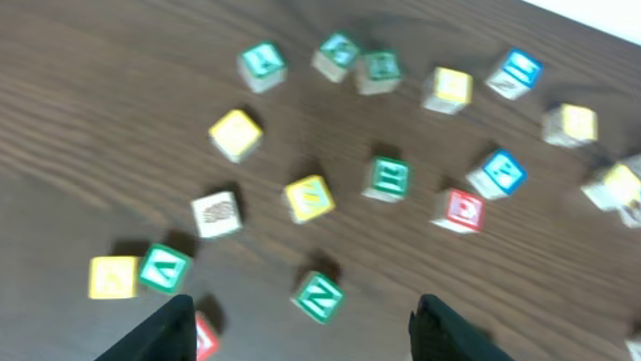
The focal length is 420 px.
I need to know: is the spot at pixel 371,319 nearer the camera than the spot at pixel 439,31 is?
Yes.
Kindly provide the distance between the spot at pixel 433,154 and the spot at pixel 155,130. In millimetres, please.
257 millimeters.
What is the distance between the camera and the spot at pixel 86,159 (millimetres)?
351 millimeters.
